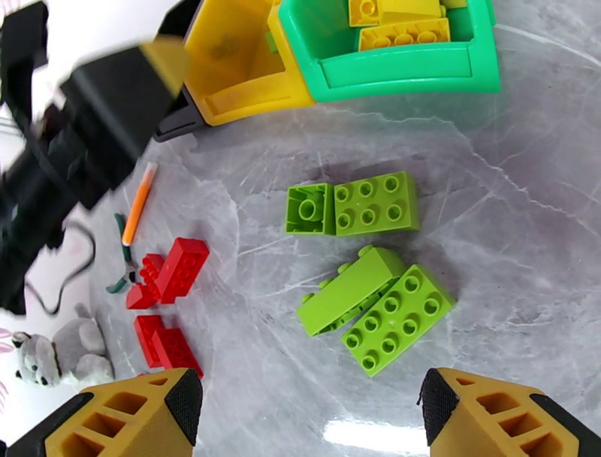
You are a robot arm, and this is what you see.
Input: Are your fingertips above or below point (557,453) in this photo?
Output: The fingertips appear above point (557,453) in the photo.
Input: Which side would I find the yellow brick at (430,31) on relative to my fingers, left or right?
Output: The yellow brick at (430,31)? right.
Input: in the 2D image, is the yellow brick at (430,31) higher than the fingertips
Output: Yes.
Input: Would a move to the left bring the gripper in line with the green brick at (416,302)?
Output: no
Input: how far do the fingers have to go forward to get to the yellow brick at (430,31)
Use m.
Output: The yellow brick at (430,31) is 0.145 meters ahead.
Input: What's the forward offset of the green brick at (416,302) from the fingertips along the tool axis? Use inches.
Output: Around 2.5 inches to go.
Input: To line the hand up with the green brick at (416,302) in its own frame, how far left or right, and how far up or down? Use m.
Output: Move the gripper 0.054 meters right and 0.020 meters down.
